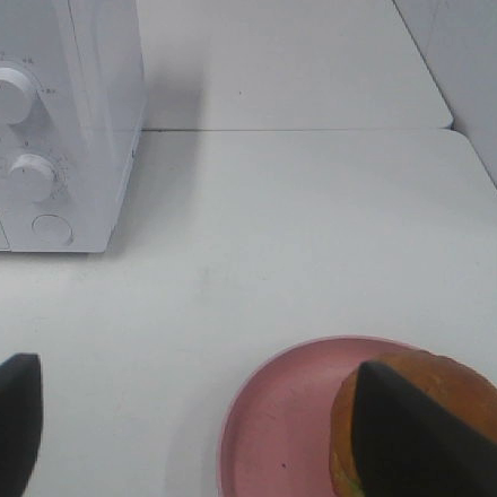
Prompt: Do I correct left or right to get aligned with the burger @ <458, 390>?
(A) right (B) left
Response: A

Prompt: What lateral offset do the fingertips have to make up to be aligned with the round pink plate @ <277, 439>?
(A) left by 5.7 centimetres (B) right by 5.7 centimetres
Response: B

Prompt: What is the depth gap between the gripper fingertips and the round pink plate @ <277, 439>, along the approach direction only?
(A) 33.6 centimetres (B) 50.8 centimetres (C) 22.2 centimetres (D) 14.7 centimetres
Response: C

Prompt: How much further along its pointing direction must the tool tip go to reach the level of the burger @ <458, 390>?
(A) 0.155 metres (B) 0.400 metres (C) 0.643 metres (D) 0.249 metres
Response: A

